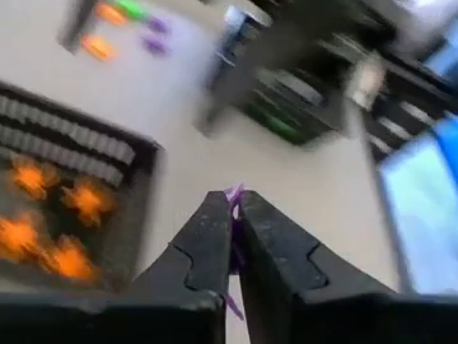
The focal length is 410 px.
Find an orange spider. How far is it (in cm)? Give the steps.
Location: (89, 198)
Edges: (75, 187), (103, 215)
Apparent size = sqrt((103 - 75)^2 + (215 - 187)^2) = 40 px
Physical size ≈ 2.8 cm
Depth = focal length * physical size / apparent size = 410 * 2.8 / 40 = 28.7 cm
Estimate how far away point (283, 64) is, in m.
0.18
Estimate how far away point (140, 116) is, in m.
0.37
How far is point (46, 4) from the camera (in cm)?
41.5
